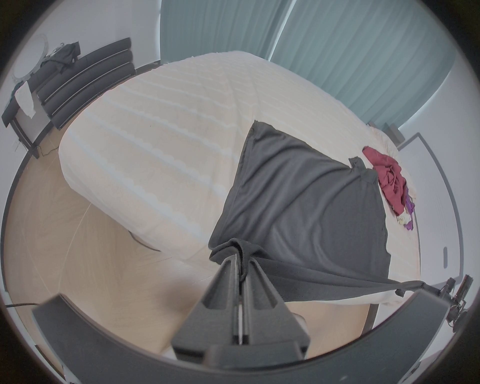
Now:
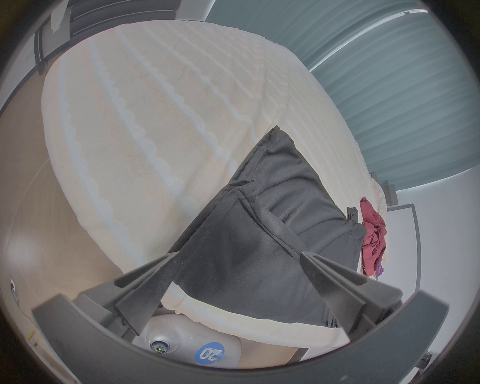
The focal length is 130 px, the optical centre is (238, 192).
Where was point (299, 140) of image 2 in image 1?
[278, 122]
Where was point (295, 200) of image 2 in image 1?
[290, 164]
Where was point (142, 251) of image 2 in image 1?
[197, 225]
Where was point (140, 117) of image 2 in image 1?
[165, 149]
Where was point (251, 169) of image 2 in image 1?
[248, 154]
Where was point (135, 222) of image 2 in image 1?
[188, 208]
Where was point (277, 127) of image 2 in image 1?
[255, 121]
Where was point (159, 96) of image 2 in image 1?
[170, 133]
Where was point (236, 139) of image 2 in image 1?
[231, 140]
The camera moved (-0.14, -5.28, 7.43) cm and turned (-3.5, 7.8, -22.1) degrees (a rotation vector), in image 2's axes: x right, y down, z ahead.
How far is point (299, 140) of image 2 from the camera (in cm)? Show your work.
In image 1: (278, 122)
Lens distortion: too large to triangulate
Estimated depth ≈ 29.5 cm
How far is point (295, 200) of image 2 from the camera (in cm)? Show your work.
In image 1: (290, 164)
Lens distortion: small
Corrected for the turn = (290, 164) rotated by (3.5, -7.8, 22.1) degrees = (279, 175)
Parallax in y = 175 - 200 = -25 px
Pixels from centre = 175 - 192 = -17 px
Depth = (focal length · move down - pixels from centre · move ahead) / parallax = (130 · (-5.28) - (-17) · 7.43) / (-25) = (-686.4 - (-126.31)) / (-25) = -560.09 / (-25) = 22.4 cm
